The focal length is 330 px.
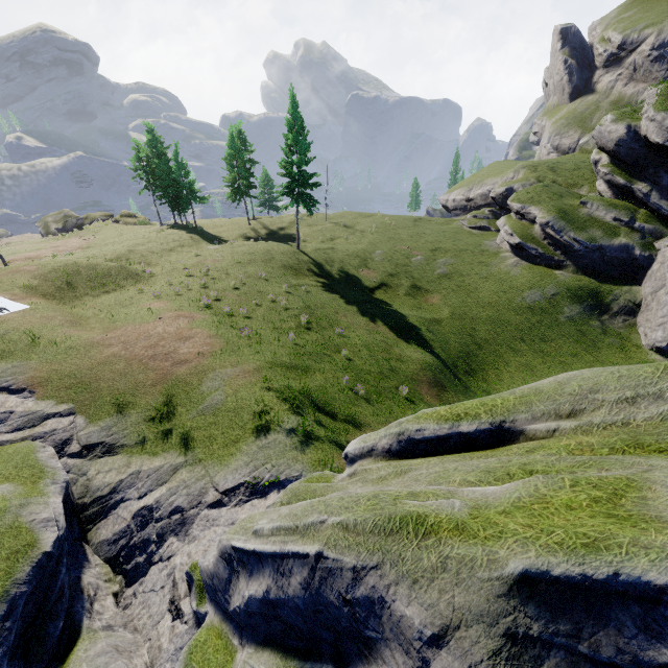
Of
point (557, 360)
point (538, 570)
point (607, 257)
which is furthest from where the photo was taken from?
point (607, 257)

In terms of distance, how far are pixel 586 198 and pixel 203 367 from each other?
39.2 m

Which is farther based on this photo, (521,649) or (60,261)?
(60,261)

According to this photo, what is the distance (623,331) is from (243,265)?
113 feet

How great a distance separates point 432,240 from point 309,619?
43369 mm

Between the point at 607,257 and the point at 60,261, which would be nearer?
the point at 60,261

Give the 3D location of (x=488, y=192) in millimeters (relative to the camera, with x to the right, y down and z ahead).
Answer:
(23029, -21013, 49625)

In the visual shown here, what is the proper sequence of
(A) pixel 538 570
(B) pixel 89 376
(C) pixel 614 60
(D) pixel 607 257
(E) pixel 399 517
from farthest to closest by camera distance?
(C) pixel 614 60, (D) pixel 607 257, (B) pixel 89 376, (E) pixel 399 517, (A) pixel 538 570

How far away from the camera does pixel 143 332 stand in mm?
19766

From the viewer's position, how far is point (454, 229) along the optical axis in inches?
1823

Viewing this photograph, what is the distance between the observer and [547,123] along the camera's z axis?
192ft

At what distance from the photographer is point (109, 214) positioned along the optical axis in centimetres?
5966

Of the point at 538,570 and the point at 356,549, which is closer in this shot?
the point at 538,570

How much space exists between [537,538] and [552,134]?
70727 millimetres

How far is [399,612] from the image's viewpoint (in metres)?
2.90

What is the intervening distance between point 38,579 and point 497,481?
10.5 metres

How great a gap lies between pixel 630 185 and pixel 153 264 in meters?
46.9

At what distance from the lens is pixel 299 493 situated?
244 inches

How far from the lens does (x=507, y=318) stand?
98.8 feet

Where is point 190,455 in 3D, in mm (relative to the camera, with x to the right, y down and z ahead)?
(-5485, 4647, 12766)

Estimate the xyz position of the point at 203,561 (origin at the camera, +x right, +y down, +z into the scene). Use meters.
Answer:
(-2.73, 4.73, 6.96)

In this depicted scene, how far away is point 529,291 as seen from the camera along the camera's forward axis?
104 ft

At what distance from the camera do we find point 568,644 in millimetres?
2160
